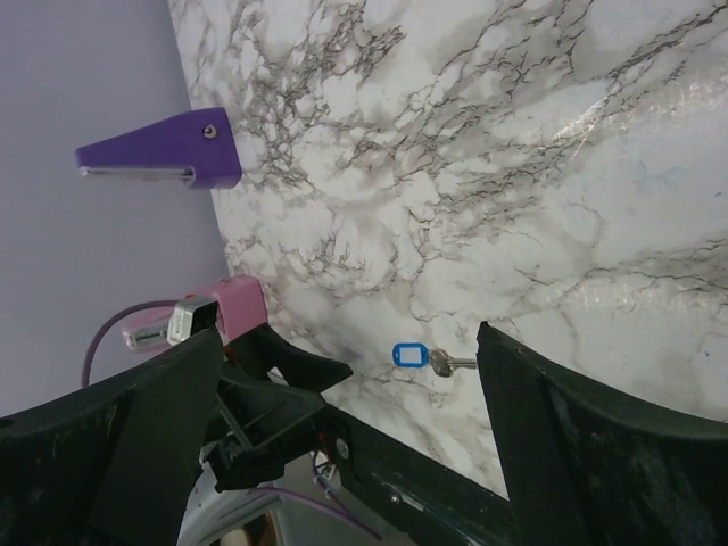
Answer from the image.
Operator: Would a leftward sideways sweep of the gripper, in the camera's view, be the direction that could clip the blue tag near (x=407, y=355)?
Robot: No.
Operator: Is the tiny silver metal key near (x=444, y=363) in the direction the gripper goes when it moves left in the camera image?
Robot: No.
